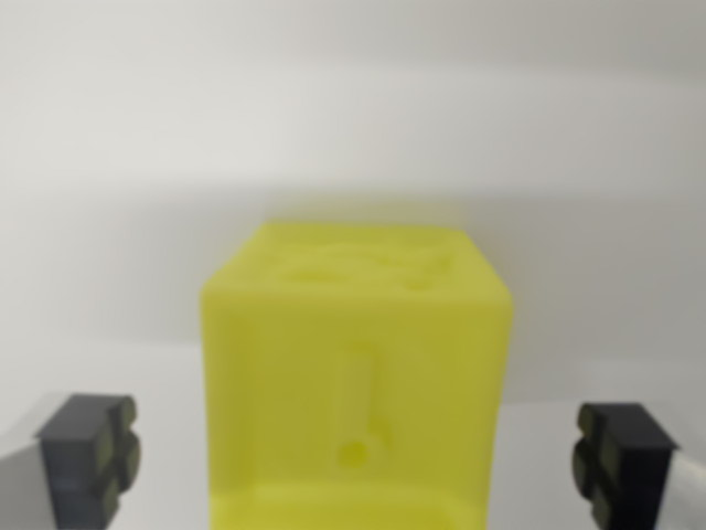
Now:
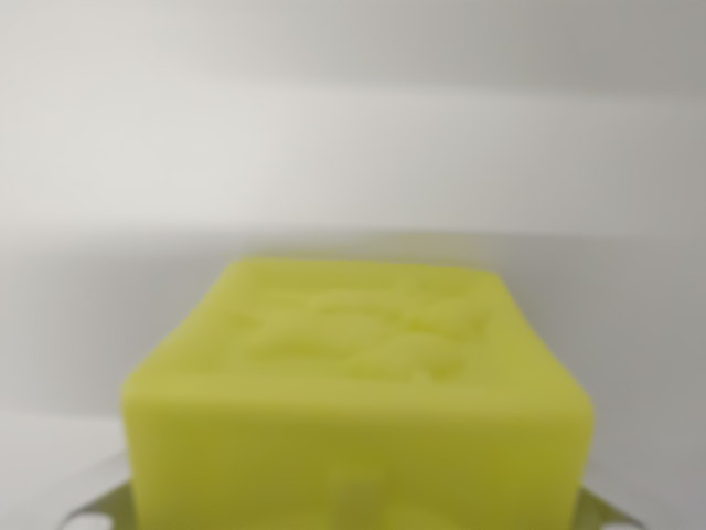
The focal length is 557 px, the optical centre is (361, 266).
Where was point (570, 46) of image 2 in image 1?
[518, 59]
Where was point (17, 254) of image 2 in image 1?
[87, 222]
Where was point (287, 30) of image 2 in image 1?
[300, 46]
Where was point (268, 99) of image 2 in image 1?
[285, 100]
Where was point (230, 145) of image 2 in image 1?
[255, 135]
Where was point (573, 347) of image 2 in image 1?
[525, 295]
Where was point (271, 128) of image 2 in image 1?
[288, 122]
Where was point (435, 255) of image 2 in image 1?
[416, 222]
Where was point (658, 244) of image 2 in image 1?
[589, 212]
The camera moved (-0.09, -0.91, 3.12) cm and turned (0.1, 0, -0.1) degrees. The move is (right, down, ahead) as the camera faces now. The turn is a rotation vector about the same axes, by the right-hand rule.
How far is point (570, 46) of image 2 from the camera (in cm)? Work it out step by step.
Match in image 1: (518, 59)
Lens distortion: small
Corrected for the turn = (518, 59) rotated by (-0.1, 0, 0.1) degrees = (518, 60)
Shift in x = 518 - 570 = -52 px
Pixels from centre = 518 - 361 = 157 px
Depth = (focal length × move right - pixels from centre × move ahead) / shift = (557 × (-0.09) - 157 × 3.12) / (-52) = (-50.13 - 489.84) / (-52) = -539.97 / (-52) = 10.4 cm
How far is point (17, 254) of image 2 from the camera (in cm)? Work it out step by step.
Match in image 1: (87, 222)
Lens distortion: small
Corrected for the turn = (87, 222) rotated by (-0.1, 0, 0.1) degrees = (87, 223)
Shift in x = 87 - 17 = 70 px
Pixels from centre = 87 - 361 = -274 px
Depth = (focal length × move right - pixels from centre × move ahead) / shift = (557 × (-0.09) - (-274) × 3.12) / 70 = (-50.13 - (-854.88)) / 70 = 804.75 / 70 = 11.5 cm
